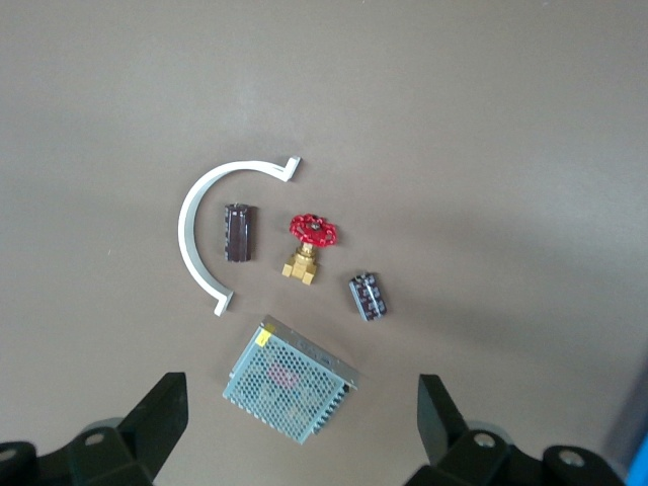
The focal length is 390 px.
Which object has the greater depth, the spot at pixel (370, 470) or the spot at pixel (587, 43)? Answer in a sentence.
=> Between the spot at pixel (370, 470) and the spot at pixel (587, 43), the more distant from the lens is the spot at pixel (370, 470).
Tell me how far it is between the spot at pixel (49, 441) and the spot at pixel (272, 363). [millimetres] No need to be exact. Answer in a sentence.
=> As the crow flies, the spot at pixel (49, 441) to the spot at pixel (272, 363) is 358 mm.
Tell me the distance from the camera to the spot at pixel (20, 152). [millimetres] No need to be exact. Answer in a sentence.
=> The spot at pixel (20, 152) appears at a camera distance of 461 mm.
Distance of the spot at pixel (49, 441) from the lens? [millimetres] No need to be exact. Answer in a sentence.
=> The picture puts the spot at pixel (49, 441) at a depth of 532 mm.
